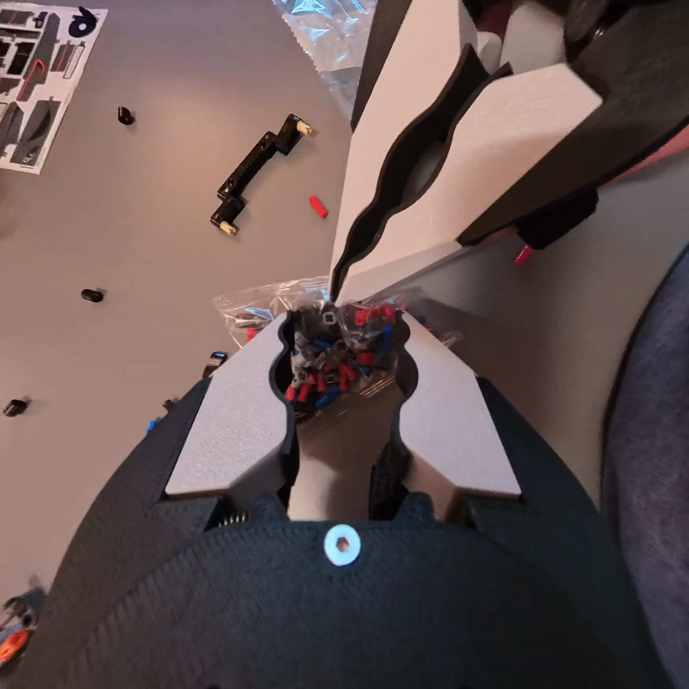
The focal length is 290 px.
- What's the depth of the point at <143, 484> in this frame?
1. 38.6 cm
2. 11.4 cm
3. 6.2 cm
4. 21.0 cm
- 3
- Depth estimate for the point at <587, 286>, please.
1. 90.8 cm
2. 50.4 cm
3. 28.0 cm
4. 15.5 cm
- 4
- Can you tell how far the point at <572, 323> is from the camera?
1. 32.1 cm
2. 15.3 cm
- 2
